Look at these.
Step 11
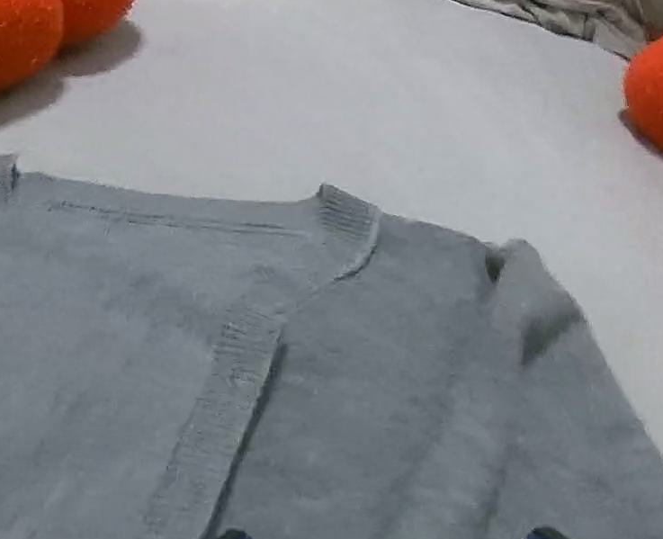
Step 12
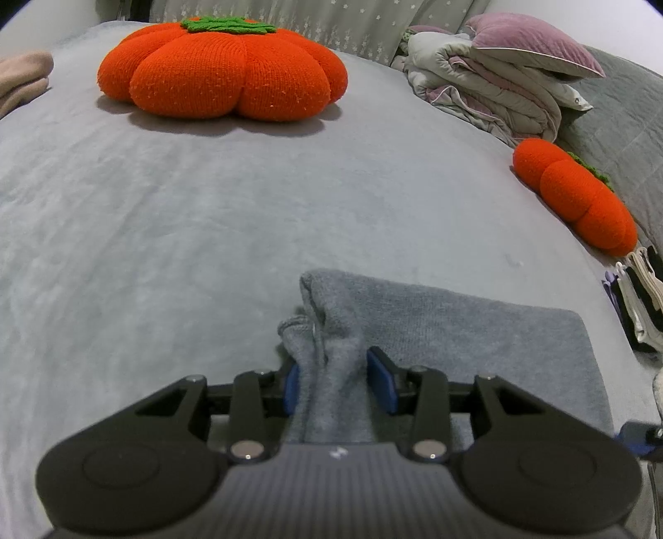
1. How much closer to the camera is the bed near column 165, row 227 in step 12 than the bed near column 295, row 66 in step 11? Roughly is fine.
29 cm.
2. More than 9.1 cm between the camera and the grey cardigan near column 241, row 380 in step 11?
Yes.
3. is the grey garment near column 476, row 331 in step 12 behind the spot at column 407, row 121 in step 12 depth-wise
No.
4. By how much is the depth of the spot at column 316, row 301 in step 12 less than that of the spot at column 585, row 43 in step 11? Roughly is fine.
66 cm.
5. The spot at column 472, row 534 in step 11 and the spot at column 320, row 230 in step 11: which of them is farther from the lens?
The spot at column 320, row 230 in step 11.
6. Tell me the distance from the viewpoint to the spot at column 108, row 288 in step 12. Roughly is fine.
15 cm.
